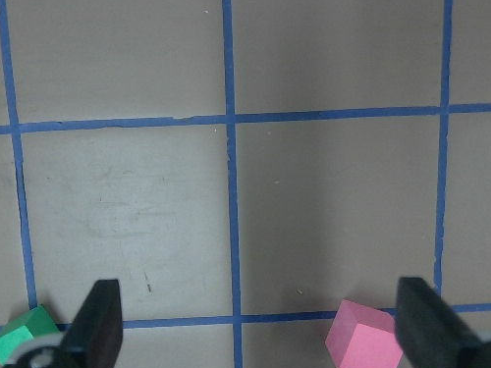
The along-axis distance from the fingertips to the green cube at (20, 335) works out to 29.2 cm.
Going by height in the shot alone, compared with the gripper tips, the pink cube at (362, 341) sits lower.
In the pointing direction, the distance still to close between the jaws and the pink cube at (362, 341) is 29.5 cm.
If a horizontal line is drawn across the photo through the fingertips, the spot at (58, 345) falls below it.
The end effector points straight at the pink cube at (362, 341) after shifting 12.8 cm to the right and 20.1 cm down.
